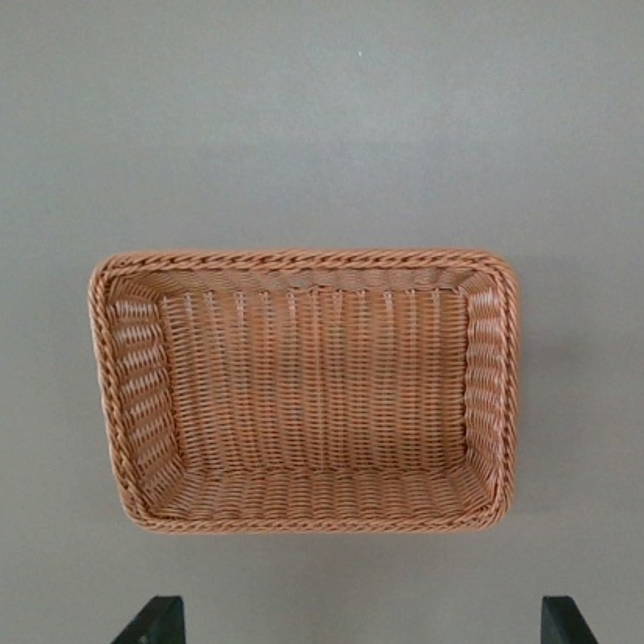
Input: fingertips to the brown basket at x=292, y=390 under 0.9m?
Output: yes
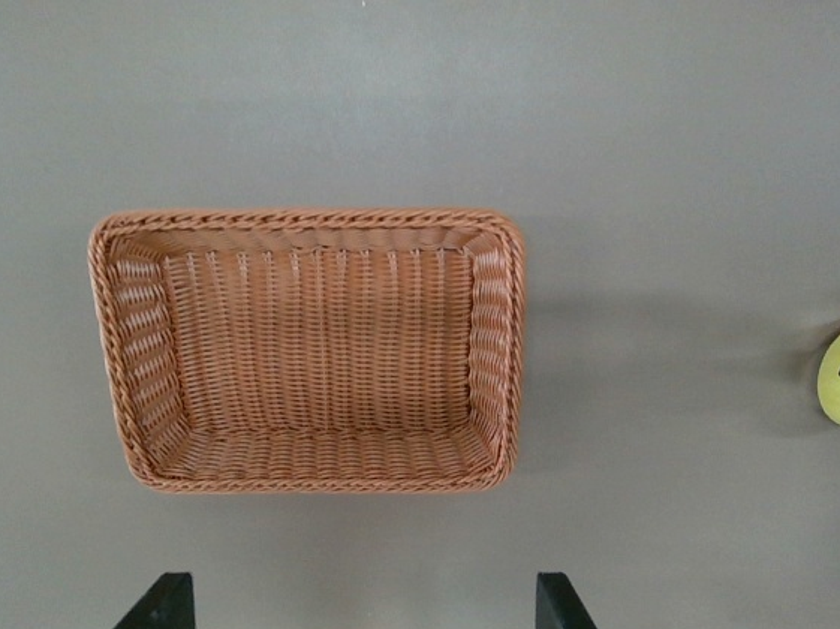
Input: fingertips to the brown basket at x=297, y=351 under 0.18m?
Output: no
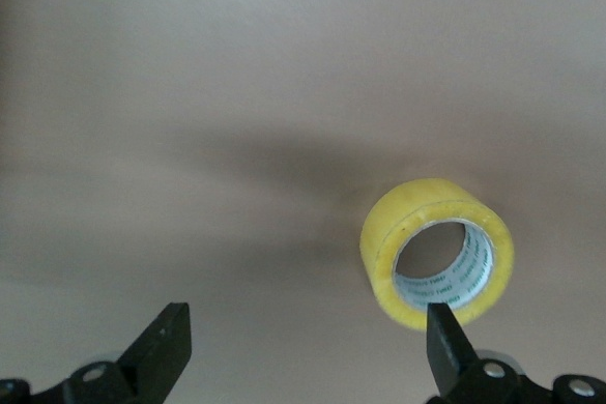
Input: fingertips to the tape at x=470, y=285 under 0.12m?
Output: no
